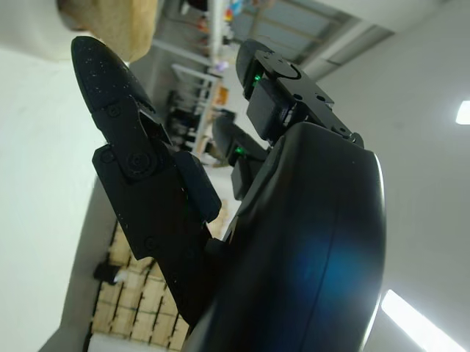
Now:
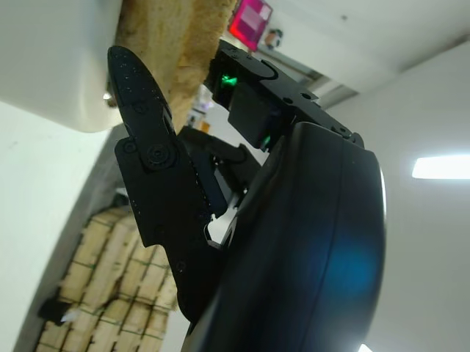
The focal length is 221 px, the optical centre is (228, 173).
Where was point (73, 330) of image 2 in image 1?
[125, 288]
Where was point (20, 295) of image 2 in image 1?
[63, 254]
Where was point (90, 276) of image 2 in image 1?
hidden
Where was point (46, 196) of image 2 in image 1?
[70, 163]
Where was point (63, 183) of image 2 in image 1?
[84, 151]
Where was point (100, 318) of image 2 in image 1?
[147, 277]
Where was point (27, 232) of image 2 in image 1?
[58, 196]
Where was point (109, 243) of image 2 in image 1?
hidden
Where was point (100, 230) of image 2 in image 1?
hidden
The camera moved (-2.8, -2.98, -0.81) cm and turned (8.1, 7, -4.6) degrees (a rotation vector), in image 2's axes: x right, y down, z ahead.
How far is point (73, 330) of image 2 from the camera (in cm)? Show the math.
In image 1: (125, 288)
Lens distortion: small
Corrected for the turn = (125, 288) rotated by (-8.1, -7, 4.6) degrees = (66, 330)
Parallax in x = 66 - 73 = -7 px, too small to triangulate
Depth by eye ~ 191.8 cm
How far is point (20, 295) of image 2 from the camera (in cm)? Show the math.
In image 1: (63, 254)
Lens distortion: too large to triangulate
Depth by eye ~ 42.1 cm
